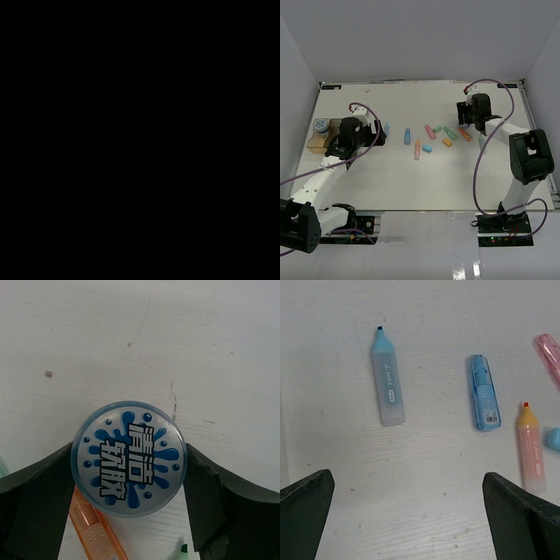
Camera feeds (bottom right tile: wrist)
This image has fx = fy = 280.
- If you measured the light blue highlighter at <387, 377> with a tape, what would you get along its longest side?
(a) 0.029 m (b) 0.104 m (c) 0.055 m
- b
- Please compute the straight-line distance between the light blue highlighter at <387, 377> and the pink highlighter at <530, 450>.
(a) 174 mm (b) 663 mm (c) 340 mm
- a
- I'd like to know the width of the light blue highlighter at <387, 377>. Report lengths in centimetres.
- 2.5 cm
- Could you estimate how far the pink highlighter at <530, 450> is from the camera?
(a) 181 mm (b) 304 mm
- b
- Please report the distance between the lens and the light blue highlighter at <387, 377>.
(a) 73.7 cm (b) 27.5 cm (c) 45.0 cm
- b
